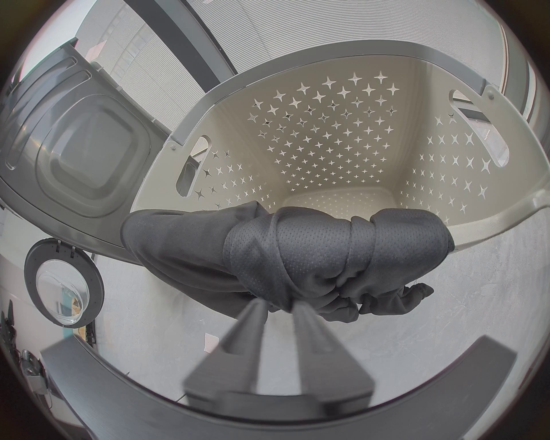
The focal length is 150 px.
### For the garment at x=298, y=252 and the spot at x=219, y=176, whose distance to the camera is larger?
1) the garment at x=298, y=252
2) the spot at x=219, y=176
2)

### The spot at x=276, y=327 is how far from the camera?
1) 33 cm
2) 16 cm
1)

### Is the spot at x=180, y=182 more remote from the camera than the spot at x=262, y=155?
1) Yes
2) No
2)

